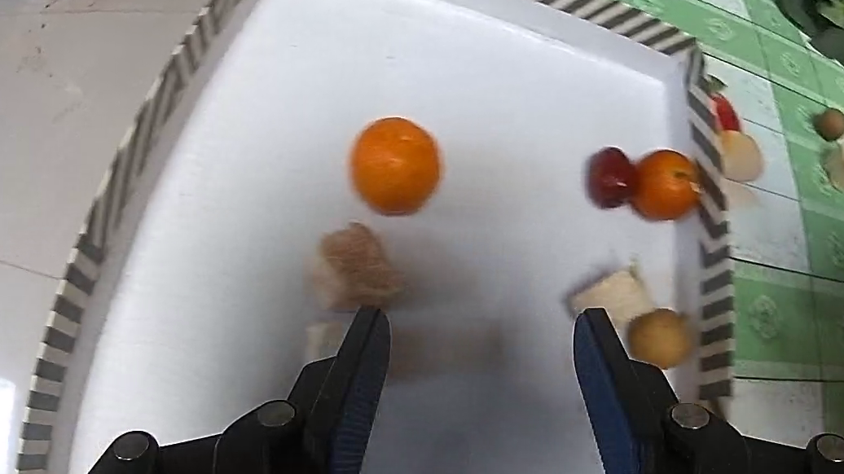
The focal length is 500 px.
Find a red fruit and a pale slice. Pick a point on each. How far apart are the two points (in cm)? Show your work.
Red fruit: pixel (608, 177), depth ≈ 20.7 cm
Pale slice: pixel (608, 294), depth ≈ 17.6 cm
Difference in the image plane ≈ 4.4 cm
Depth difference = 20.7 − 17.6 = 3.1 cm
Total distance = √(difference in the image plane² + depth difference²) = √(4.4² + 3.1²) = 5.4 cm
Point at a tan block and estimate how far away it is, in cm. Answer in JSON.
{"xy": [360, 269], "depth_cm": 15.9}
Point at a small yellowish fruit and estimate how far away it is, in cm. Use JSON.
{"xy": [661, 339], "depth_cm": 17.8}
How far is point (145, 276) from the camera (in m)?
0.149
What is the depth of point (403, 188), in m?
0.171
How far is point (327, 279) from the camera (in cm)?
15.6
